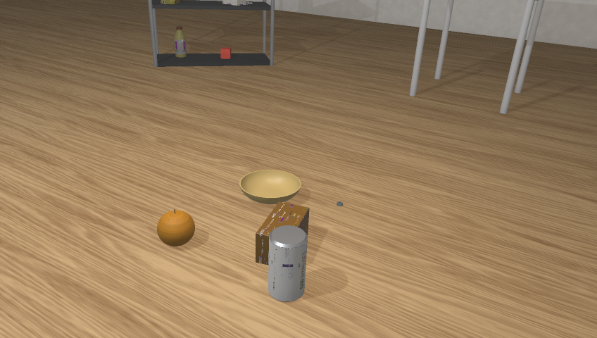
(1) how much deeper in the frame is point [272, 196] than the can near [287, 263]
Roughly is fine. Say it as you would aloud.
Solution: thirty-eight centimetres
(2) Is the bowl near [269, 186] at less than 60 centimetres from the camera?
Solution: no
(3) Is point [386, 175] more than 60 centimetres from where the picture was taken?
Solution: yes
